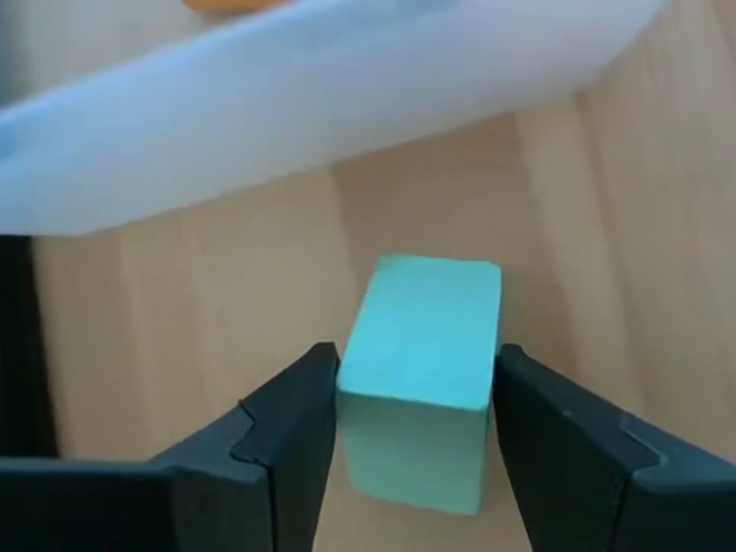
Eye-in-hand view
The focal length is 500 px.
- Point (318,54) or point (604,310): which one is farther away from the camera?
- point (604,310)
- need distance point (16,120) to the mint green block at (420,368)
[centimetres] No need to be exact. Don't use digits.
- eight centimetres
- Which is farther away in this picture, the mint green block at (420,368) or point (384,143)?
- point (384,143)
